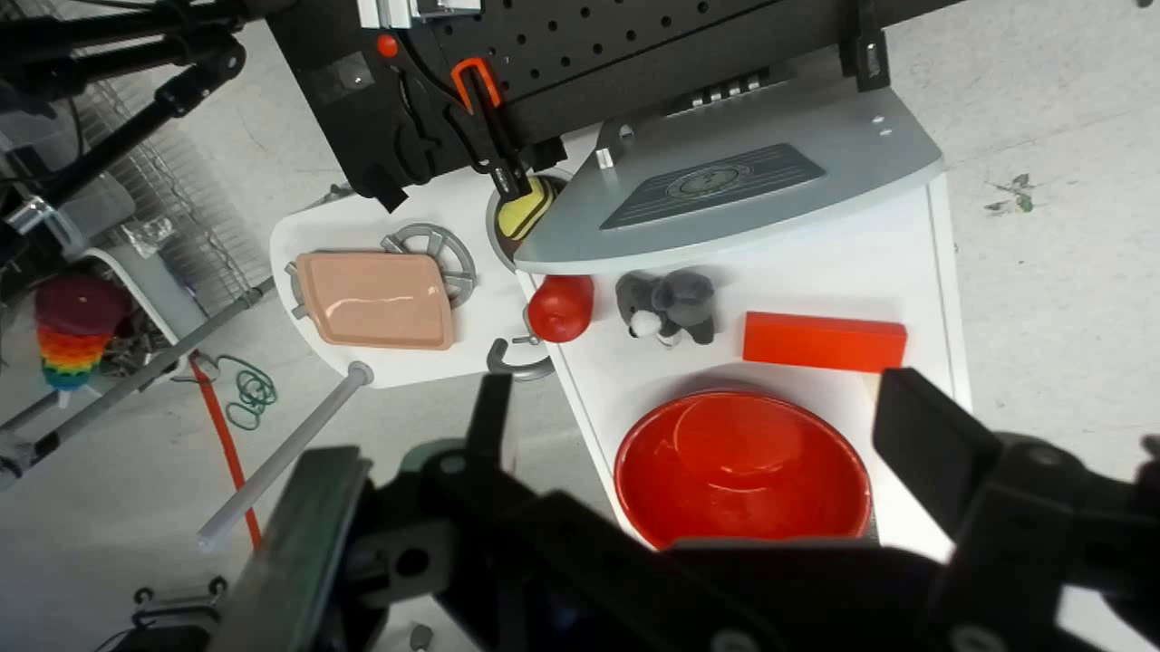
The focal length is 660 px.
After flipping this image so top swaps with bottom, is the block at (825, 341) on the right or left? right
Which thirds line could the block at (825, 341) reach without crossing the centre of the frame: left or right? right
